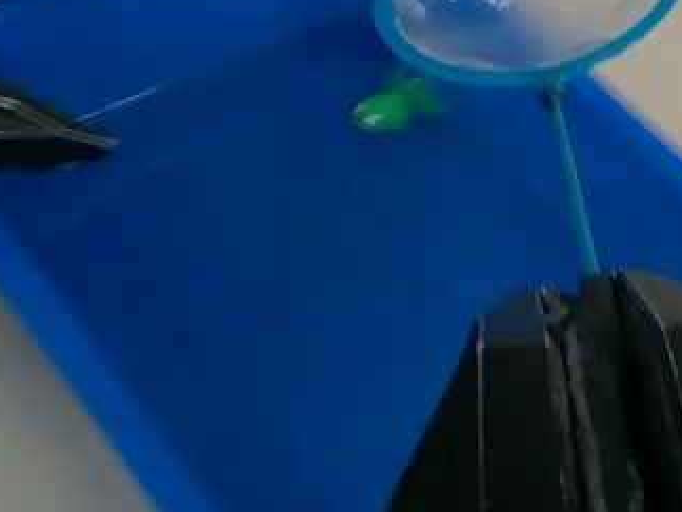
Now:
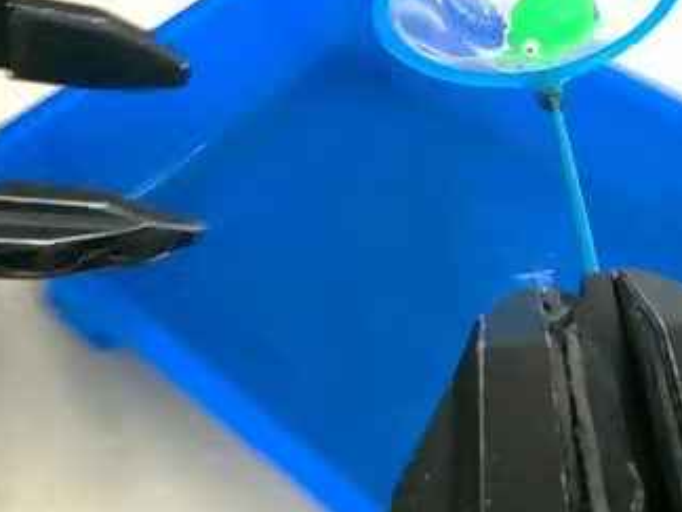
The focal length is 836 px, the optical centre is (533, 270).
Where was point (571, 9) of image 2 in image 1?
moved
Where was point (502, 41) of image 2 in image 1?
moved
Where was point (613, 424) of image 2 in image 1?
on the gripper
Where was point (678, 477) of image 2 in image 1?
on the gripper
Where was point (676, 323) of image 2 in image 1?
on the gripper
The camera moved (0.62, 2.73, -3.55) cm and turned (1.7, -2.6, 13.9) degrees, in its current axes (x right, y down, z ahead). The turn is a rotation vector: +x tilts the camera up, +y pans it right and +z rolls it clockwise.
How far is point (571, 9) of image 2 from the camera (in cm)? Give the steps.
Same point in image 1: it moved, so can't triangulate
Depth by eye ≈ 19.8 cm
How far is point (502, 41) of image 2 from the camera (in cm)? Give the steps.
Same point in image 1: it moved, so can't triangulate
Depth by eye ≈ 19.7 cm
